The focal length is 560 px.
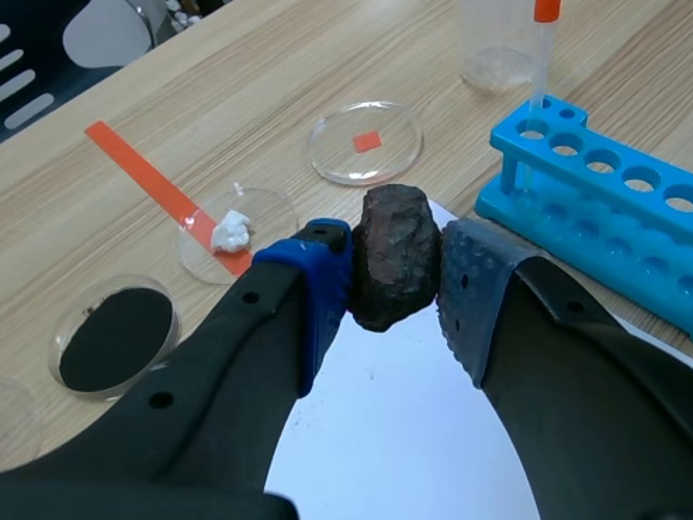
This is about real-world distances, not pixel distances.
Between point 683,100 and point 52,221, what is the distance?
0.513m

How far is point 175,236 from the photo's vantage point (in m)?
0.421

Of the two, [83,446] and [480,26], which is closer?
[83,446]

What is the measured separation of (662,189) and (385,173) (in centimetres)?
19.4

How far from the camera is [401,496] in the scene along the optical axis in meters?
0.286

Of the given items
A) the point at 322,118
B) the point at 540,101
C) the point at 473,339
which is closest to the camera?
the point at 473,339

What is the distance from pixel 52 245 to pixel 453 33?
1.324 feet

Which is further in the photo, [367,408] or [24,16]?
[24,16]

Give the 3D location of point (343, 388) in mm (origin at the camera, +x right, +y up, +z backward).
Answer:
(-2, -75, -325)

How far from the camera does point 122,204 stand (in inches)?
17.86

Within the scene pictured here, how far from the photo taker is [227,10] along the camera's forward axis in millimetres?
614

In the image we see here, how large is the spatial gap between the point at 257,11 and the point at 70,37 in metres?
0.884

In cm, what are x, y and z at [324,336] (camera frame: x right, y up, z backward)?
(-0.5, -1.7, -12.8)

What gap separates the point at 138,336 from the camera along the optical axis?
0.365 metres

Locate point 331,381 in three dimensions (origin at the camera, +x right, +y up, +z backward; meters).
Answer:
(-0.009, -0.072, -0.329)

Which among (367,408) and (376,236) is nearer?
(376,236)

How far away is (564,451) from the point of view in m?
0.093

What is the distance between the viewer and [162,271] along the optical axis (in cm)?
40.3

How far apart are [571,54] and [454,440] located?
35.2 centimetres

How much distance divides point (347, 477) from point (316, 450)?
0.022m

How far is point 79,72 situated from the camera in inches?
45.22

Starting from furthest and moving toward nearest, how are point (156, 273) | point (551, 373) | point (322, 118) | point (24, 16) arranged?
point (24, 16), point (322, 118), point (156, 273), point (551, 373)

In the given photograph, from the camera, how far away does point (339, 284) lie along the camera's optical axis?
0.127 metres
